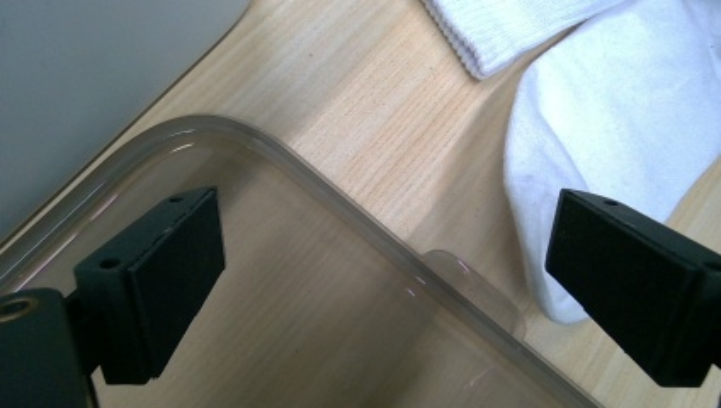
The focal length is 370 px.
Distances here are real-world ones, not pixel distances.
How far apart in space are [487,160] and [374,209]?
0.048 metres

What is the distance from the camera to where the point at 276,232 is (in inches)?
4.84

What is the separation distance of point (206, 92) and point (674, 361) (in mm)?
144

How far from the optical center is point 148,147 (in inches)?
4.73

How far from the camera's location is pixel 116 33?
3.47 inches

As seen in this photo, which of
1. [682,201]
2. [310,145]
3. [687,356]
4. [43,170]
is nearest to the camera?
[687,356]

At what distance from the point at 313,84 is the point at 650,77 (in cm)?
14.8

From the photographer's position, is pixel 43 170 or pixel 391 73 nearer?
pixel 43 170

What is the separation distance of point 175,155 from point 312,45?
0.209 ft

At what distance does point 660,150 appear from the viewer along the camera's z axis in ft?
0.507

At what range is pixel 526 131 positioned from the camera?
0.479ft

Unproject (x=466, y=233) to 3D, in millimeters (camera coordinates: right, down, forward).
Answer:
(38, 11, 133)

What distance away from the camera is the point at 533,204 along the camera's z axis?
0.445ft

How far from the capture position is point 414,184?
0.134 metres

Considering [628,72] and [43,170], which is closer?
[43,170]

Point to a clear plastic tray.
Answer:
[340, 199]

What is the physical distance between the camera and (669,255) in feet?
0.216

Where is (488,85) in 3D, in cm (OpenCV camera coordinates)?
(5.2, -4.8, 14.8)
